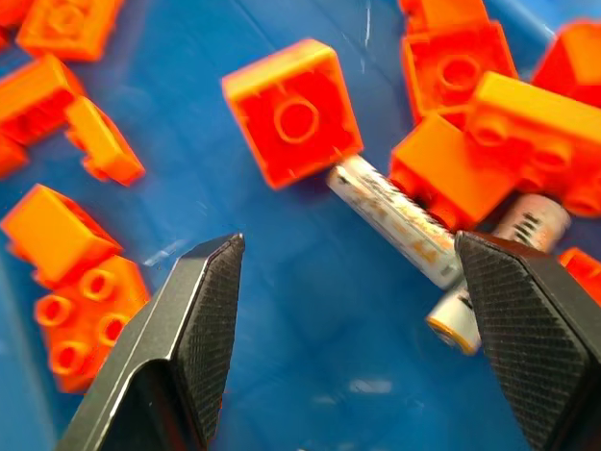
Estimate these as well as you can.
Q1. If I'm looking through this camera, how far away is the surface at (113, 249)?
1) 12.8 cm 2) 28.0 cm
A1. 1)

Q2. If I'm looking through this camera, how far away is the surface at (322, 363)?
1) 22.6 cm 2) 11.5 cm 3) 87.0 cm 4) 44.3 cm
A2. 2)

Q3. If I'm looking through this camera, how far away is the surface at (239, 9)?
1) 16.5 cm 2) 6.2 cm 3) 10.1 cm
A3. 1)

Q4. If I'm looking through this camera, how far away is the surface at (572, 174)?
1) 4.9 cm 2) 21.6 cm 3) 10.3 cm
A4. 3)

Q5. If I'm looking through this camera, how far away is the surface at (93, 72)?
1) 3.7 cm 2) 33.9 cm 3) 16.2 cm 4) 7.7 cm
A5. 3)

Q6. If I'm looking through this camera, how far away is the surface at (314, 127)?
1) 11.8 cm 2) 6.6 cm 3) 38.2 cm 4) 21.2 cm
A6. 1)

